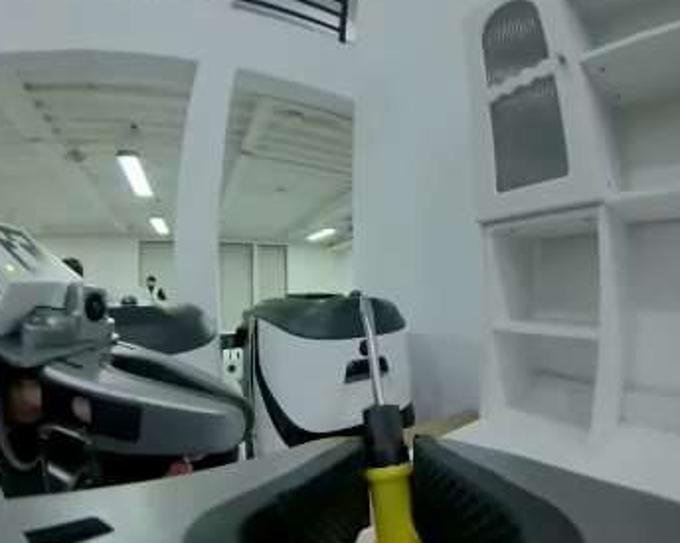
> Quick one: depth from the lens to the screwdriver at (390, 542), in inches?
3.4
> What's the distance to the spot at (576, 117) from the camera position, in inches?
18.4
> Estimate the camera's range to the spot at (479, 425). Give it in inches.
25.3
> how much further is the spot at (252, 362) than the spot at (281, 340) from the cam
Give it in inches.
6.1
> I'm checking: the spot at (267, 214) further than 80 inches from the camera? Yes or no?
yes
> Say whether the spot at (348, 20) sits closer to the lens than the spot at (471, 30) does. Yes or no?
no
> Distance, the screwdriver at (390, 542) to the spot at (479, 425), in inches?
27.8
